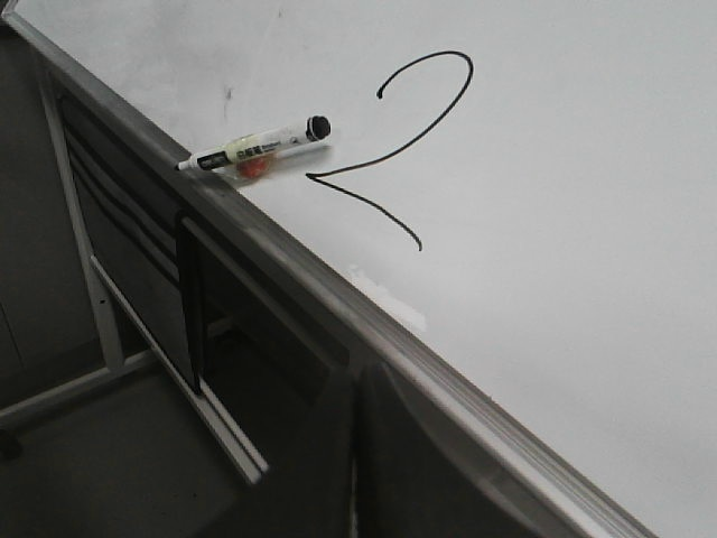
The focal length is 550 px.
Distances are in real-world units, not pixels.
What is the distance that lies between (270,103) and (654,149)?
26.5 cm

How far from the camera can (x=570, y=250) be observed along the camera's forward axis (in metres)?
0.256

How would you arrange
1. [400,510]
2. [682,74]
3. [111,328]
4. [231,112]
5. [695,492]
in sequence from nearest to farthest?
[400,510] < [695,492] < [682,74] < [231,112] < [111,328]

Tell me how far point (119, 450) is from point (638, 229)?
1173 mm

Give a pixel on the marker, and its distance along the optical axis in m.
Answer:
(259,147), 0.360 m

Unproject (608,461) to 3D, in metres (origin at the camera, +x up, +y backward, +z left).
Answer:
(-0.081, -0.221, -0.098)

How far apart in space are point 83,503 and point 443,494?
121.2cm

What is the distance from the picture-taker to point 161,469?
43.49 inches

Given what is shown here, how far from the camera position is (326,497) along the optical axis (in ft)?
0.223

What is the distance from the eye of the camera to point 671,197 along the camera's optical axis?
24.1 cm

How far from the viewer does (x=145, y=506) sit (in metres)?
1.047

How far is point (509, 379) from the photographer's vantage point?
25.0 cm

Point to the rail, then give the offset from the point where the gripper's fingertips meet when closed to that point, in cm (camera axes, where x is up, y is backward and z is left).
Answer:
[292, 252], offset (3.5, -22.3, 4.4)

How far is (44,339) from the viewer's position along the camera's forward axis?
115.0 centimetres

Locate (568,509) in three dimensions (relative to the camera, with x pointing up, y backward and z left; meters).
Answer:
(-0.100, -0.219, -0.081)

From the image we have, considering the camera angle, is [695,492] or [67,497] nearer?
[695,492]

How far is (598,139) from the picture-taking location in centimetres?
26.8

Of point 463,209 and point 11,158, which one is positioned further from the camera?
point 11,158

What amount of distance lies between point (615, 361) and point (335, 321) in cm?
14.3
